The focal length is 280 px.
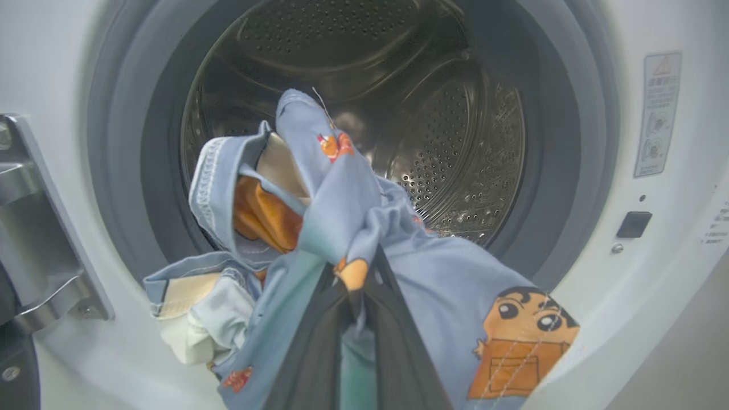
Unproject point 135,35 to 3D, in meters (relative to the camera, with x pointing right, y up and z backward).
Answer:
(-0.097, 0.069, -0.113)

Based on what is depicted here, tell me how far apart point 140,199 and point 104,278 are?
0.220 feet

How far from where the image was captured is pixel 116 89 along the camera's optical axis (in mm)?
122

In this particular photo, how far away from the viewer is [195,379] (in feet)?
0.736

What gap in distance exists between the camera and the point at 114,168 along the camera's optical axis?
0.452ft

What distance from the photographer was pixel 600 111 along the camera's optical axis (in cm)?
15.7

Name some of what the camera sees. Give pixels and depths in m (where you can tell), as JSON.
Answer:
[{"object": "washing machine", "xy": [603, 302], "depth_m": 0.236}, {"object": "clothes", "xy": [342, 193]}]

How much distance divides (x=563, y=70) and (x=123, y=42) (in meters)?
0.216

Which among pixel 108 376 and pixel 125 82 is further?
pixel 108 376

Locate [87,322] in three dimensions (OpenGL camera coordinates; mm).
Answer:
(-193, -86, -184)

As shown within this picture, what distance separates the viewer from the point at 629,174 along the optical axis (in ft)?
0.602

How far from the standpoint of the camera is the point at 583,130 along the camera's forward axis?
165mm

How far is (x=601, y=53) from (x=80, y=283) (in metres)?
0.334

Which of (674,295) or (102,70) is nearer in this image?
(102,70)

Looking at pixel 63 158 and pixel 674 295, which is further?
pixel 674 295

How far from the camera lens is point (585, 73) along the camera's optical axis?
14.7cm

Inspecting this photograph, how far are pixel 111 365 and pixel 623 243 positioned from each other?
403mm

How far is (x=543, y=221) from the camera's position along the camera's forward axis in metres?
0.216
